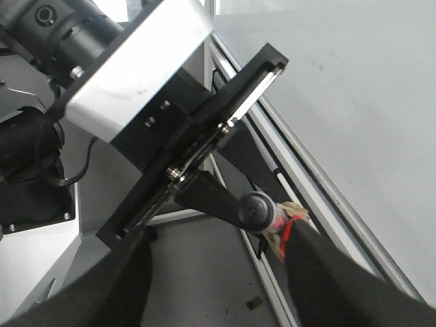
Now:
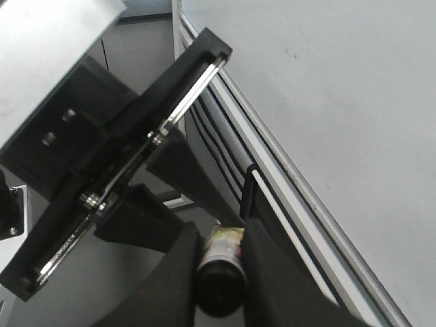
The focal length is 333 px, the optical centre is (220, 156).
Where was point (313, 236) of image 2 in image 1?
[336, 230]
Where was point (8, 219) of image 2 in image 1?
[63, 205]
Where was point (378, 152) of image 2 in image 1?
[395, 147]
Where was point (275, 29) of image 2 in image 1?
[304, 45]
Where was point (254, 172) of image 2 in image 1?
[279, 175]
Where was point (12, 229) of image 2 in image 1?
[66, 214]
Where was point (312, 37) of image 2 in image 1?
[337, 51]
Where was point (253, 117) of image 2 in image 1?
[280, 124]
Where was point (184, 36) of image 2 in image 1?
[215, 53]
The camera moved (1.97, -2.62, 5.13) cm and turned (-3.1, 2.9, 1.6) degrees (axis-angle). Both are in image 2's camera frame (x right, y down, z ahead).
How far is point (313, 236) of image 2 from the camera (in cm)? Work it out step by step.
Match in image 1: (336, 230)
Lens distortion: small
Corrected for the turn = (336, 230) rotated by (3.1, -2.9, -1.6) degrees = (318, 207)
Disparity in y = 207 - 236 = -29 px
Pixels from centre = 207 - 156 = 51 px
Depth = (focal length × move down - pixels from centre × move ahead) / disparity = (333 × (-2.62) - 51 × 5.13) / (-29) = (-872.46 - 261.63) / (-29) = -1134.09 / (-29) = 39.1 cm
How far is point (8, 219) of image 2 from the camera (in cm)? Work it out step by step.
Match in image 1: (63, 205)
Lens distortion: small
Corrected for the turn = (63, 205) rotated by (3.1, -2.9, -1.6) degrees = (44, 192)
Disparity in x = 44 - 8 = 36 px
Pixels from centre = 44 - 220 = -176 px
Depth = (focal length × move right - pixels from centre × move ahead) / disparity = (333 × 1.97 - (-176) × 5.13) / 36 = (656.01 - (-902.88)) / 36 = 1558.89 / 36 = 43.3 cm
